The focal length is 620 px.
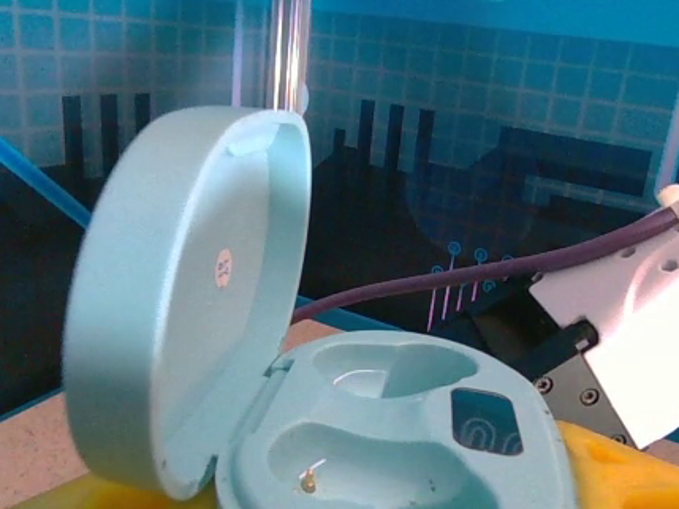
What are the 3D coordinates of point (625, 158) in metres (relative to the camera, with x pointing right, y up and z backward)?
(0.317, 0.106, -0.655)

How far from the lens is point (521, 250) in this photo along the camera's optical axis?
74.5 centimetres

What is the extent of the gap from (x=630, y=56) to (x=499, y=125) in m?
0.163

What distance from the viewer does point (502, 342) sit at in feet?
0.734

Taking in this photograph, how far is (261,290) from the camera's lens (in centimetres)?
9.6

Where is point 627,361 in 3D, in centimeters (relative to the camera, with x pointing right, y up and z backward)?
(9.4, -3.5, -19.4)

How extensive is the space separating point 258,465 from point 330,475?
0.010m

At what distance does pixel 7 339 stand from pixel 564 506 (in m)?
0.660

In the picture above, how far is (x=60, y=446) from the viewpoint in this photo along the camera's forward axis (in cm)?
57.8

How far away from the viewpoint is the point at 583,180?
26.97 inches

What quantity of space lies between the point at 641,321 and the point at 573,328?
2.2 cm

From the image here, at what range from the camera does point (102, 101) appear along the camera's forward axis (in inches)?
25.28

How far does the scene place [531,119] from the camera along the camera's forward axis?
27.55 inches

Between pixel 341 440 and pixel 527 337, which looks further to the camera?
pixel 527 337

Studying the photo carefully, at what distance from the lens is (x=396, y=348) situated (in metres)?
0.098

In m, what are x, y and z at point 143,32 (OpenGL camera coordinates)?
(-0.207, 0.236, -0.661)

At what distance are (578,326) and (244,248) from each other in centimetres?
15.0

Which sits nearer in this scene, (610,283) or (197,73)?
(610,283)

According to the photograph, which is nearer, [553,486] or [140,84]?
[553,486]

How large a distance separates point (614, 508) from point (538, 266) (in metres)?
0.184

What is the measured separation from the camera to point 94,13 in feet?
2.000

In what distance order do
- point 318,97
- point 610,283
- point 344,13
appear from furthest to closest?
point 318,97, point 344,13, point 610,283

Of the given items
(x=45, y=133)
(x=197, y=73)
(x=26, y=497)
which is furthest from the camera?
(x=197, y=73)
